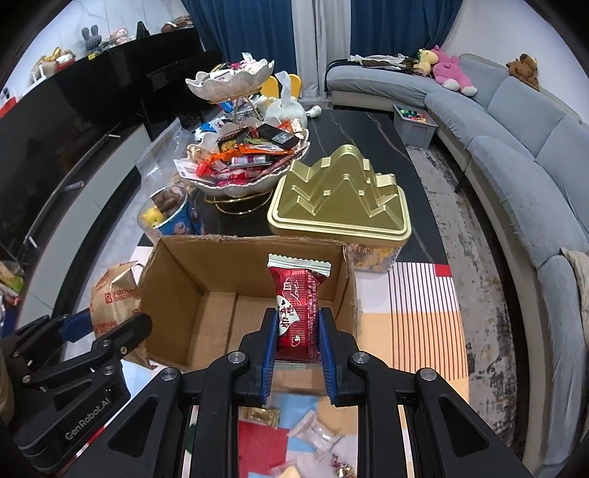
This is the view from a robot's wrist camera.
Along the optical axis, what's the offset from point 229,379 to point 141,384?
About 0.212 meters.
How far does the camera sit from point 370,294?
Estimated at 0.356 meters.
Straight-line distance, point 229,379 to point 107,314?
I get 0.117 meters.
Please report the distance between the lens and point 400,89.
I'd say 1.205 meters.
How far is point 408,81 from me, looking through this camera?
The depth is 1.188 meters.
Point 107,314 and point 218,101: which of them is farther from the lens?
Farther: point 218,101
